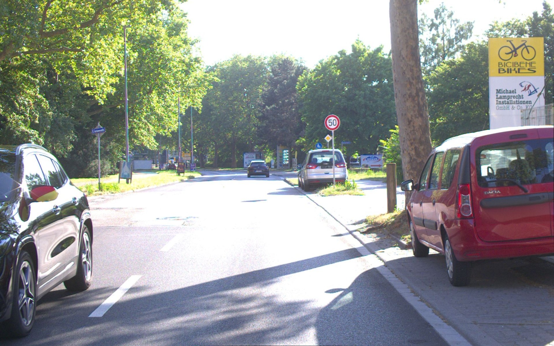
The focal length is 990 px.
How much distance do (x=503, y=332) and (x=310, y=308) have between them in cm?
211

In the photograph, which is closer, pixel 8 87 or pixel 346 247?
pixel 346 247

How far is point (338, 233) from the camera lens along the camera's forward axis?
17.9m

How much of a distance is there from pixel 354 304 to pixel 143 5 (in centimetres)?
4249

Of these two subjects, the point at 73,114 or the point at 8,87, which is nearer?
the point at 8,87

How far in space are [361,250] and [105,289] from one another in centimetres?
535

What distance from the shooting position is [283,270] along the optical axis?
12.5 metres

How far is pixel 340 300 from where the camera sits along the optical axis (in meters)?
9.99

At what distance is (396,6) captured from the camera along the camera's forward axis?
17.1 meters

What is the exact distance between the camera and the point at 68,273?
9572 millimetres

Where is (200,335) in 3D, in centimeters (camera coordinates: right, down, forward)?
(-60, 134, 801)

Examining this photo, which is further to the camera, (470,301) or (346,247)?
(346,247)

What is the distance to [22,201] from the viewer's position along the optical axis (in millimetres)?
8770

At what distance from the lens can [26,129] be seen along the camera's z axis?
5245cm

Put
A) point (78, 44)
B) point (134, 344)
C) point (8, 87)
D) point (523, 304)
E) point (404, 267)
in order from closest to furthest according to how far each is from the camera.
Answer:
point (134, 344) → point (523, 304) → point (404, 267) → point (78, 44) → point (8, 87)

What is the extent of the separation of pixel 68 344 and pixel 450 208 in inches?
182

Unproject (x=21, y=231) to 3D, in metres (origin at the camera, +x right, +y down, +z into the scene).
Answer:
(-2.07, 0.50, 8.04)

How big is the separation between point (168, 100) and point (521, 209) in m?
68.5

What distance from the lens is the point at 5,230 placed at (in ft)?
26.1

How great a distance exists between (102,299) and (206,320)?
1589 millimetres

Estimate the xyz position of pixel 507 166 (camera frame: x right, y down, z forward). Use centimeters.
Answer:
(237, -3, 1008)

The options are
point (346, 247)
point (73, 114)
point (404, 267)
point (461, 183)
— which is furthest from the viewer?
point (73, 114)

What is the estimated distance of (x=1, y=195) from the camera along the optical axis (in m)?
9.84
